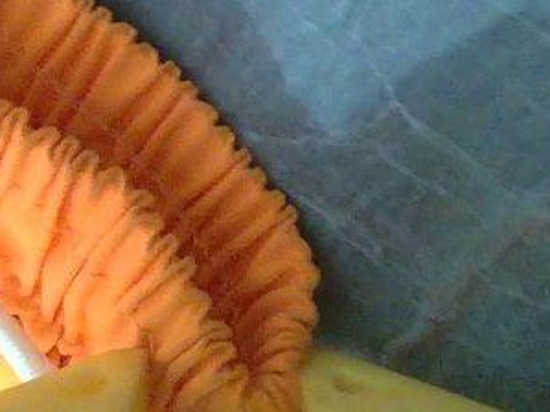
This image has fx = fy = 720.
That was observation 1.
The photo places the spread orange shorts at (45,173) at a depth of 8.8 cm.
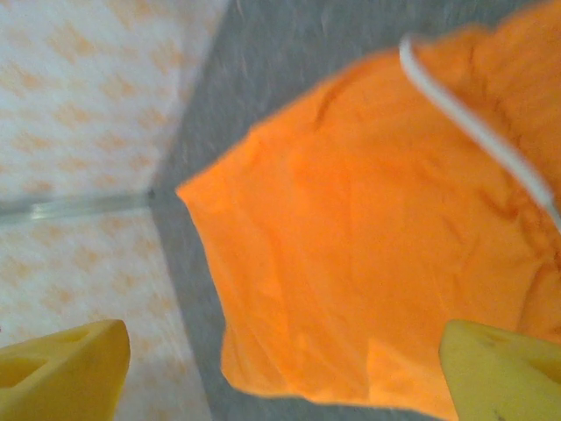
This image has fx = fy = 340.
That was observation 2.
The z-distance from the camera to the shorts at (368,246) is 24.1 cm.
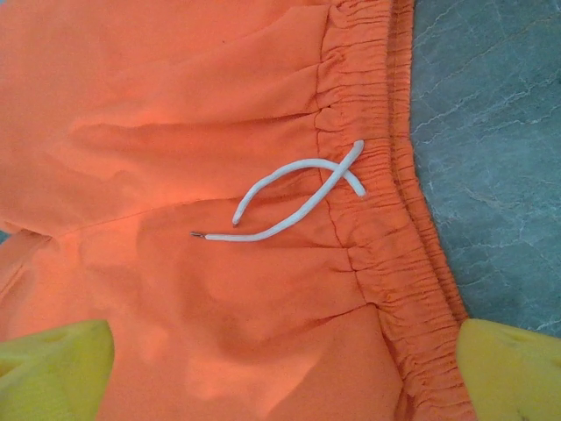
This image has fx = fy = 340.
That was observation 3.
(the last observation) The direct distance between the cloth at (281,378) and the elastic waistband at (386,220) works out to 10.8 cm.
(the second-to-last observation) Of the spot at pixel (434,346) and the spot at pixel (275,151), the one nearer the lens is the spot at pixel (434,346).
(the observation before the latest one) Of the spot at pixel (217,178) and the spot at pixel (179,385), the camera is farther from the spot at pixel (179,385).
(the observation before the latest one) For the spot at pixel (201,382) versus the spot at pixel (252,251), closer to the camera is the spot at pixel (252,251).
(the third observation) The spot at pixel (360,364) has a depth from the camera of 18.3 cm.
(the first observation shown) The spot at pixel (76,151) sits 8.9 cm from the camera.
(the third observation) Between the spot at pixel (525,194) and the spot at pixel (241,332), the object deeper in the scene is the spot at pixel (241,332).
